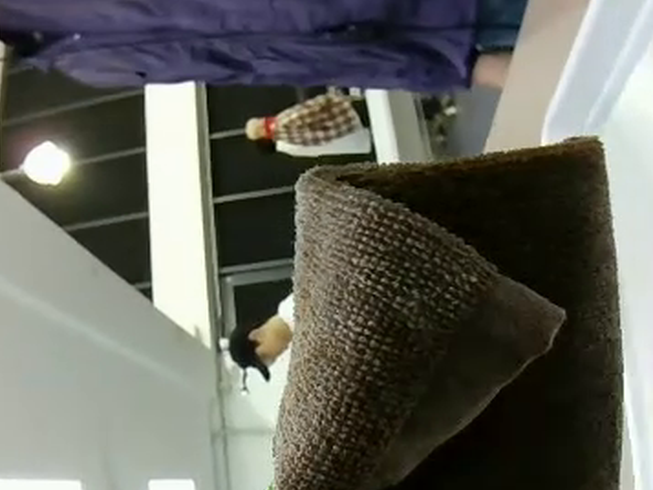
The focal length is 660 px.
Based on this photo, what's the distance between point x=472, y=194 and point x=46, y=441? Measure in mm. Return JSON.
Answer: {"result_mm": 3264}
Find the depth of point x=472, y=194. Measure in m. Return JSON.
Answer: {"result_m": 0.127}
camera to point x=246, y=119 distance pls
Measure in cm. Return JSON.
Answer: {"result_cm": 648.5}
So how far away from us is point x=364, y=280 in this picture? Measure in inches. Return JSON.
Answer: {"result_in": 4.4}
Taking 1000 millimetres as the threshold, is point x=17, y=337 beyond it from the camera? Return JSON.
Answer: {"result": true}
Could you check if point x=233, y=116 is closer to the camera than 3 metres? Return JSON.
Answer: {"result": false}
